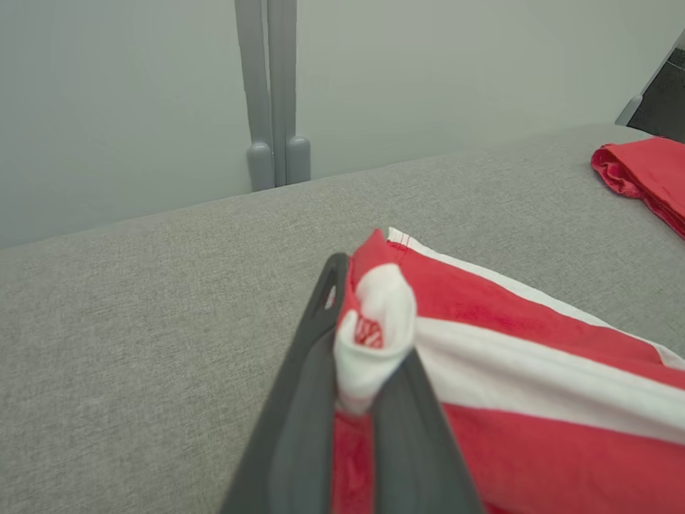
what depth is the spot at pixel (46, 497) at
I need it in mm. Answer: 146
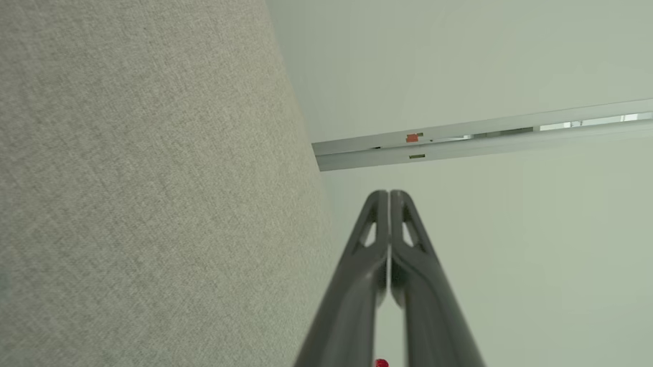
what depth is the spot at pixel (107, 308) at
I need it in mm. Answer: 169
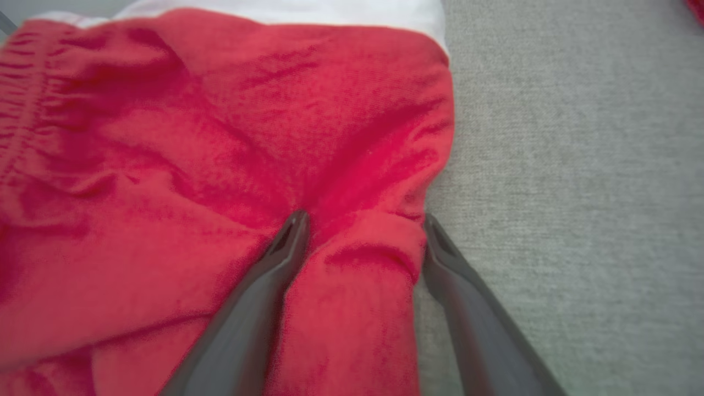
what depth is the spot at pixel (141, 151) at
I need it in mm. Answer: 117
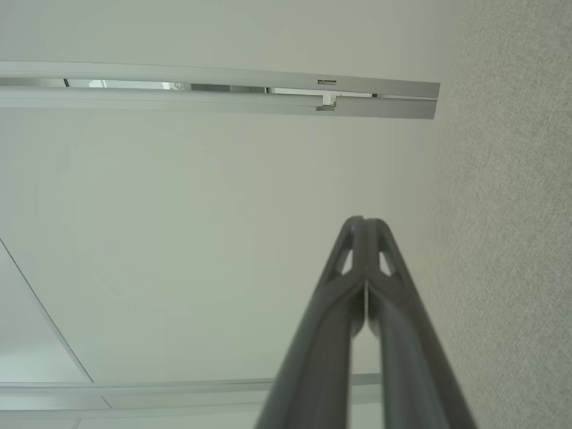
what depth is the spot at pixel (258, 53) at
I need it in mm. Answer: 671
